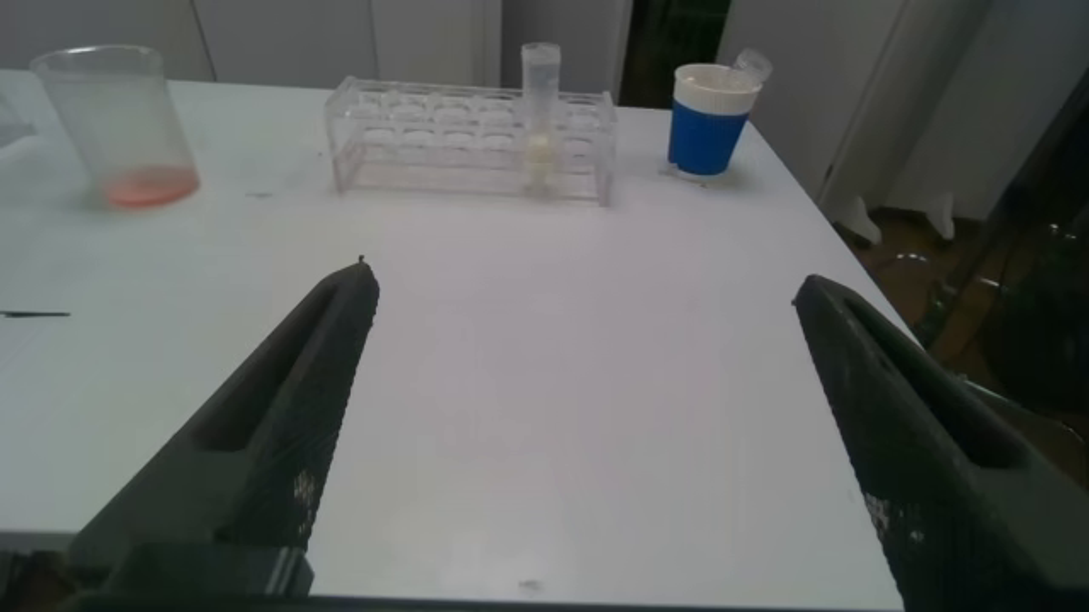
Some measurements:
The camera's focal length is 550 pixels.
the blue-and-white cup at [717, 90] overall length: 0.103 m
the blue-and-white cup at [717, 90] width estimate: 0.064 m
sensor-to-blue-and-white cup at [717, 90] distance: 0.475 m
